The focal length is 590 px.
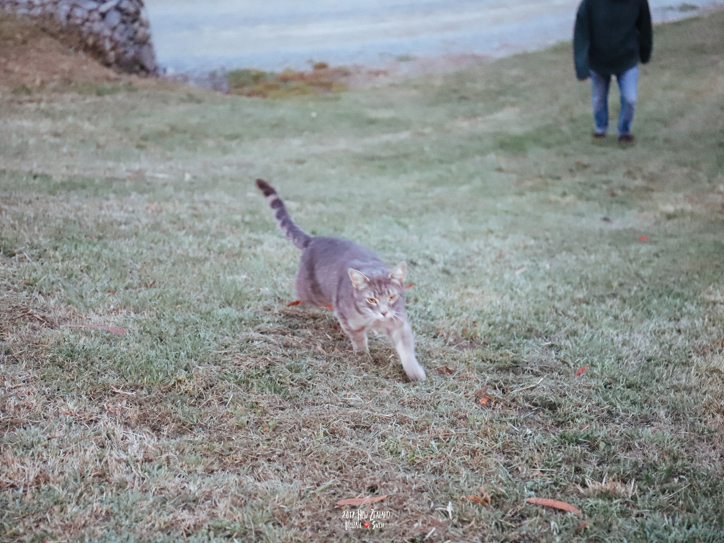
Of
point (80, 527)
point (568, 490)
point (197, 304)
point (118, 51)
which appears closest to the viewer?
point (80, 527)

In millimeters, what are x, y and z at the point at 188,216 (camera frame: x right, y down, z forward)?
(-1873, -596, 6283)

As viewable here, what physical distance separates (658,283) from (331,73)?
35.9 ft

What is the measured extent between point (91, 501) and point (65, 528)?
0.50 ft

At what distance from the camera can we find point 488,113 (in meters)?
13.2

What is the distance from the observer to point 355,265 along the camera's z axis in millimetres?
3627

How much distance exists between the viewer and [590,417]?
9.94 ft

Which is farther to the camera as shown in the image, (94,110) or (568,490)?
(94,110)

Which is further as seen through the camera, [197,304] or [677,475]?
[197,304]

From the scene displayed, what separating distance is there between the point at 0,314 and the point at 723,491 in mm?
3799

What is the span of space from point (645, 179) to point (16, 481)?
29.0 ft

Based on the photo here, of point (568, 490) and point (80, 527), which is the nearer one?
point (80, 527)

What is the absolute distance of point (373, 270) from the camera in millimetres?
3543

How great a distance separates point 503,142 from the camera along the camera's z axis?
444 inches

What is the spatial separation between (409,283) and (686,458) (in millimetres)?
2685

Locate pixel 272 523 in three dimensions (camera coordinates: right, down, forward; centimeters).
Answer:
(-35, 97, 226)

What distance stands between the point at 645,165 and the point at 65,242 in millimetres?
8316

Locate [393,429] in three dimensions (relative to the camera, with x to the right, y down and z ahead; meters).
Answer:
(0.15, 0.78, 2.89)

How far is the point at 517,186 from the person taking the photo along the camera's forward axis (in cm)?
907

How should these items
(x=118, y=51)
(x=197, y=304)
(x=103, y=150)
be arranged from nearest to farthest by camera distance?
(x=197, y=304), (x=103, y=150), (x=118, y=51)

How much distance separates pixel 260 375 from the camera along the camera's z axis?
10.7 ft

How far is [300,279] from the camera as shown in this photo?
13.5 feet

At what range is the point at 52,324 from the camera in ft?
11.4
